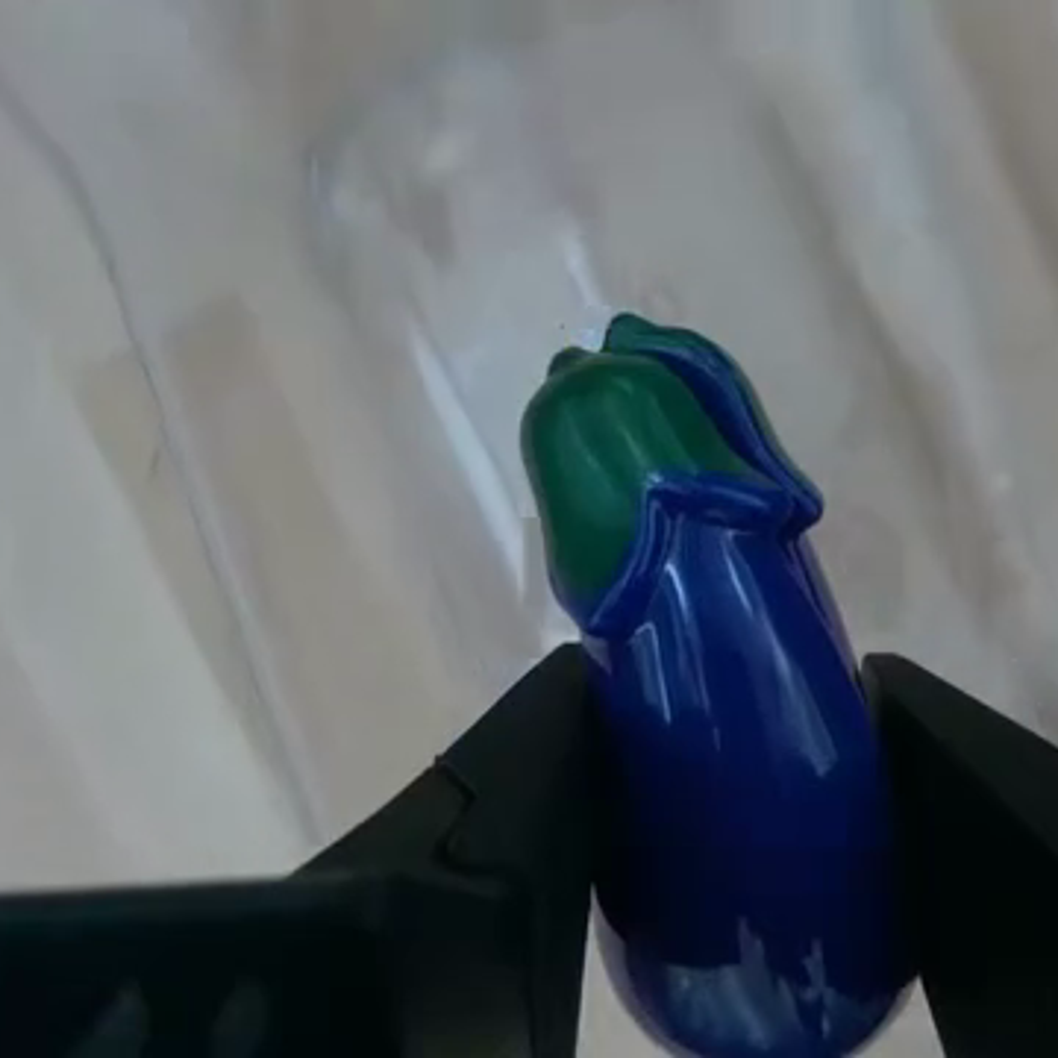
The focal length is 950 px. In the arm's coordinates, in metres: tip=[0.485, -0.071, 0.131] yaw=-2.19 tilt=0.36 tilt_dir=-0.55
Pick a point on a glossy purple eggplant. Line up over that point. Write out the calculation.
Glossy purple eggplant: at (733, 771)
Going straight down, the gripper lands at: (754, 703)
Error right in the picture ≈ -0.003 m
Error up in the picture ≈ -0.002 m
Picture right, in the arm's axes = (cos(yaw), sin(yaw)) = (cos(-2.19), sin(-2.19)) = (-0.580, -0.814)
Picture up, in the arm's axes = (-sin(yaw), cos(yaw)) = (0.814, -0.580)
Move = error right * picture right + error up * picture up = -0.003 * (-0.580, -0.814) + (-0.002) * (0.814, -0.580) = (0.000, 0.004) m
Goal = tip + move = (0.485, -0.071) + (0.000, 0.004) = (0.485, -0.067) m
Length of the move = sqrt(0.000^2 + 0.004^2) = 0.004 m
Lined up before moving (within 0.02 m)? 0.004 < 0.02, so yes
